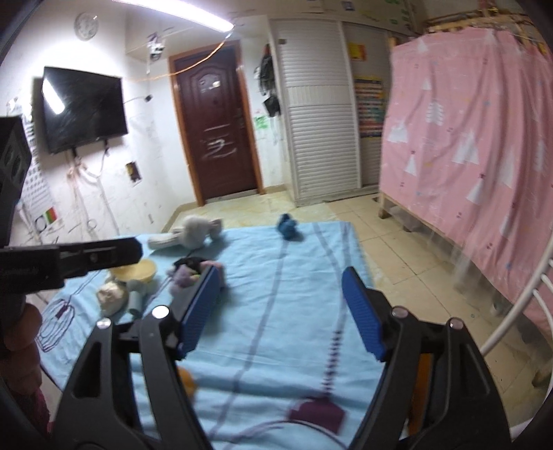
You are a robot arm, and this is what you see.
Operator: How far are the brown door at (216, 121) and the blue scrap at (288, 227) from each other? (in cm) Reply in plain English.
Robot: I'd say 249.0 centimeters.
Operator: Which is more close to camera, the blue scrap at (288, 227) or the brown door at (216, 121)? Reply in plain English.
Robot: Closer: the blue scrap
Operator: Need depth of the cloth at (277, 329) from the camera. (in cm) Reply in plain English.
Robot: 19.5 centimeters from the camera.
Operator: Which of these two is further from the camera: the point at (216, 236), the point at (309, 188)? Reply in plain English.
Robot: The point at (309, 188), I'd say.
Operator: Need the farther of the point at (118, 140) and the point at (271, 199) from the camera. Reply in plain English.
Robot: Probably the point at (271, 199).
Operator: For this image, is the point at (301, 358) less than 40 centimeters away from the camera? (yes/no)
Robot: yes
